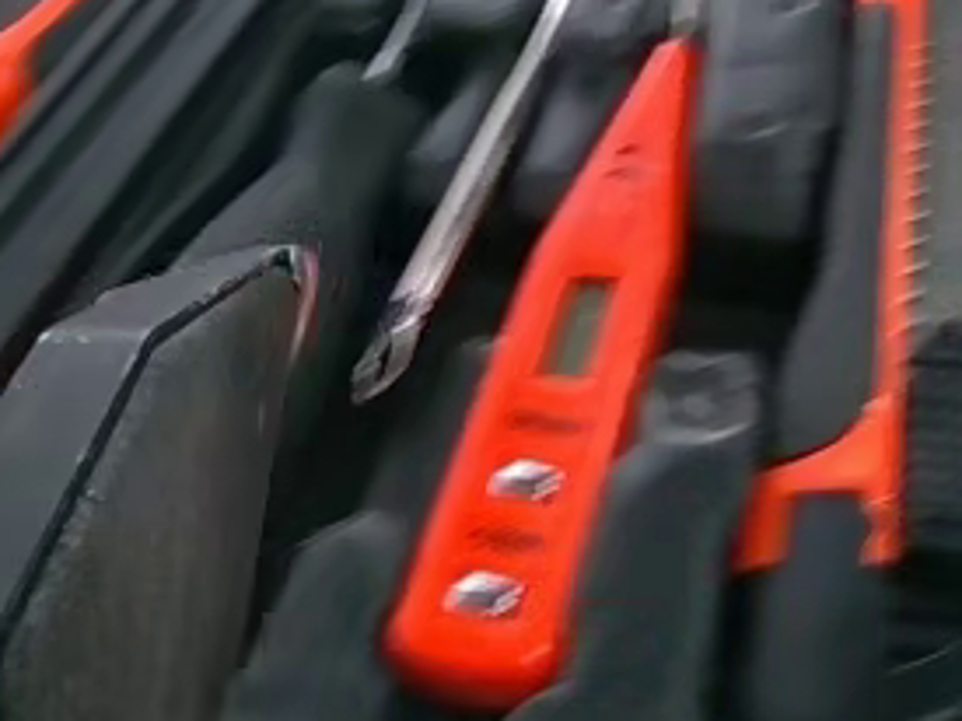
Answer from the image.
[request] How wide is the small all-orange tester screwdriver near (481, 624), so I know how far to open the claw? Tell me briefly.
[reply] About 18 millimeters across.
